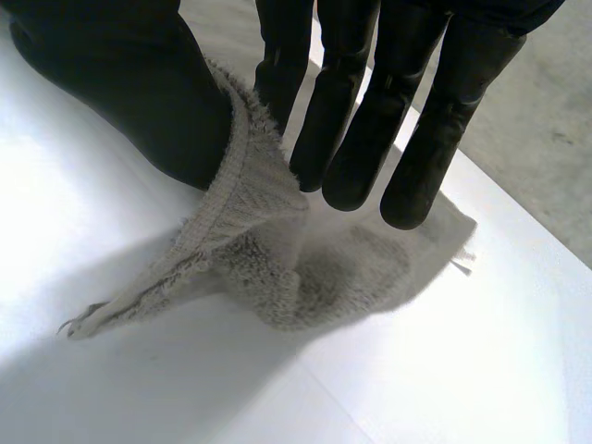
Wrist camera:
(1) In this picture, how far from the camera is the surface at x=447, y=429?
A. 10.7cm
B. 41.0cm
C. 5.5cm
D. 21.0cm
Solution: D
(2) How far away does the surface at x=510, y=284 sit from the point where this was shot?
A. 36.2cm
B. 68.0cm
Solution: A
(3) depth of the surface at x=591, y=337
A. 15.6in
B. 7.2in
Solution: A
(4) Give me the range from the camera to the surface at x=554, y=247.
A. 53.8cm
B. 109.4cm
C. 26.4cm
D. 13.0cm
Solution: A
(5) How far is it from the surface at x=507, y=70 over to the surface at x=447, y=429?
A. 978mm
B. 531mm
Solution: B
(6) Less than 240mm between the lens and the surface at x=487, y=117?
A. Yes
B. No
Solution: B
